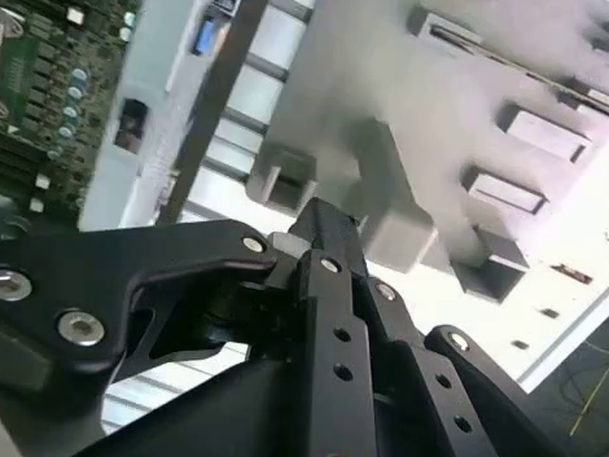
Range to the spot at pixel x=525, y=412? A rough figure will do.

Approximately 10cm.

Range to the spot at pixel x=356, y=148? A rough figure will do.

Approximately 36cm.

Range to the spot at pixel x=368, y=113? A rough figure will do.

Approximately 35cm.

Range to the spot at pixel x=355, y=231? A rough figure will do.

Approximately 16cm.

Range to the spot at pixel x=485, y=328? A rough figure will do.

Approximately 44cm.

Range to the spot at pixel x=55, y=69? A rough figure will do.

Approximately 32cm.

